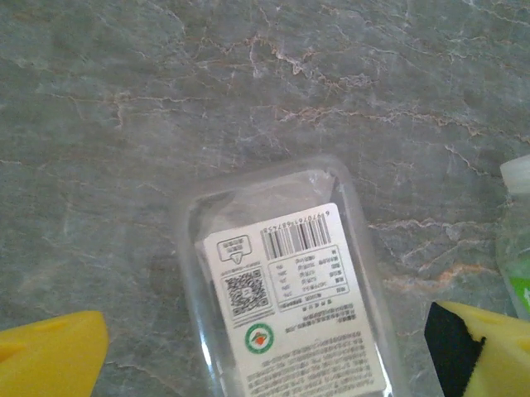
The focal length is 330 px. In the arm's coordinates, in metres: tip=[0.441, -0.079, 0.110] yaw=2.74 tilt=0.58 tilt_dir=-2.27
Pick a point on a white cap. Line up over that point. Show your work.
White cap: pixel (516, 169)
Going straight down, the gripper lands at: (246, 292)
Gap right in the picture: about 0.164 m
Gap up in the picture: about 0.060 m
Picture right, in the arm's axes = (cos(yaw), sin(yaw)) = (cos(2.74), sin(2.74)) = (-0.920, 0.391)
Picture up, in the arm's axes = (-sin(yaw), cos(yaw)) = (-0.391, -0.920)
Move = gap right * picture right + gap up * picture up = 0.164 * (-0.920, 0.391) + 0.060 * (-0.391, -0.920) = (-0.174, 0.009) m
Target = tip + move = (0.441, -0.079) + (-0.174, 0.009) = (0.267, -0.070) m
Length of the move = sqrt((-0.174)^2 + 0.009^2) = 0.174 m
Already lined up (within 0.02 m)? 0.174 >= 0.02, so no
